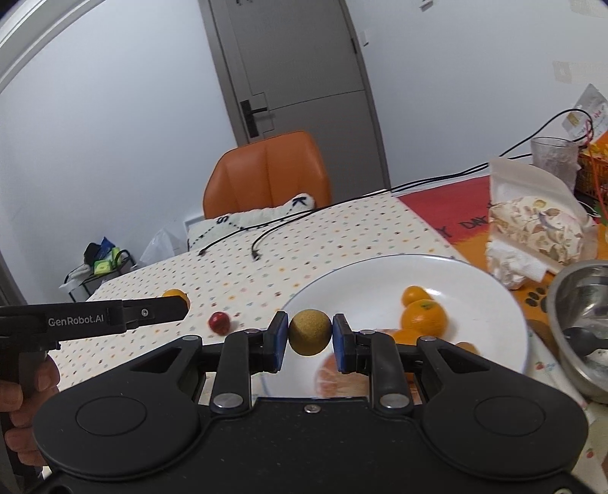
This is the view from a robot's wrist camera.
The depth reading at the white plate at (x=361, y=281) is 28 centimetres.
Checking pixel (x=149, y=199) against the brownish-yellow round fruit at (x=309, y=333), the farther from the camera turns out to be pixel (x=149, y=199).
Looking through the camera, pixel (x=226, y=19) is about 124 centimetres away.
